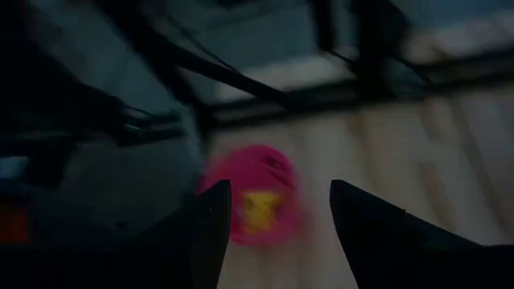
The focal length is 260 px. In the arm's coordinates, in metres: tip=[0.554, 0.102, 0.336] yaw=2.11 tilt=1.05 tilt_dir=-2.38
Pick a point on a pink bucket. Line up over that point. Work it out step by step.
Pink bucket: pixel (257, 197)
Where the gripper would land: below the image
Error right in the image ≈ -0.121 m
Error up in the image ≈ 0.145 m
Image right, in the arm's axes = (cos(yaw), sin(yaw)) = (cos(2.11), sin(2.11)) = (-0.513, 0.858)
Image up, in the arm's axes = (-sin(yaw), cos(yaw)) = (-0.858, -0.513)
Move = error right * image right + error up * image up = -0.121 * (-0.513, 0.858) + 0.145 * (-0.858, -0.513) = (-0.062, -0.178) m
New position = tip + move = (0.554, 0.102) + (-0.062, -0.178) = (0.492, -0.076) m
Distance to move = sqrt((-0.062)^2 + (-0.178)^2) = 0.188 m
Already lined up (within 0.02 m)? 0.188 >= 0.02, so no
